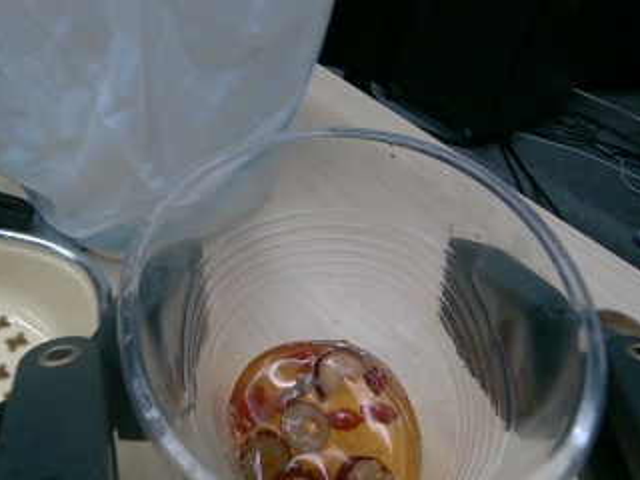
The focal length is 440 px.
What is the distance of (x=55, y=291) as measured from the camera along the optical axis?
14.3 cm

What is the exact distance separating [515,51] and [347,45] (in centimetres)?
59.7

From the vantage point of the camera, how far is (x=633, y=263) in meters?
1.364

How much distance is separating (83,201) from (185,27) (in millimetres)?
114

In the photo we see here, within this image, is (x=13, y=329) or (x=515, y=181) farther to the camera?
(x=515, y=181)

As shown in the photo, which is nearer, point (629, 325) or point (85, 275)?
point (85, 275)

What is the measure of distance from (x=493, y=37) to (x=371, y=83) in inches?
18.80

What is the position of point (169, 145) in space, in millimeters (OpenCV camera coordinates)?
(-81, -51, 226)

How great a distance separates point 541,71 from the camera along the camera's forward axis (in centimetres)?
160.8

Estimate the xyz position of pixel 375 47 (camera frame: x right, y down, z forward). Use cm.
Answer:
(20.9, -74.2, 168.5)

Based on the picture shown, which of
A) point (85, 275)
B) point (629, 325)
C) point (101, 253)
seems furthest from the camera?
point (629, 325)

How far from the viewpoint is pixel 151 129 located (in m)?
0.214

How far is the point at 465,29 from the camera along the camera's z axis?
1511 millimetres

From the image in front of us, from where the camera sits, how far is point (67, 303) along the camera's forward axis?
0.142 m

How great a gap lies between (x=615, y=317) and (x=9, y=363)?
382 millimetres

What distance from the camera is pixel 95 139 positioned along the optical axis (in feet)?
0.684

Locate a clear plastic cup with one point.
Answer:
(365, 249)

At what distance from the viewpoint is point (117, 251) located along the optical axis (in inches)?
11.25
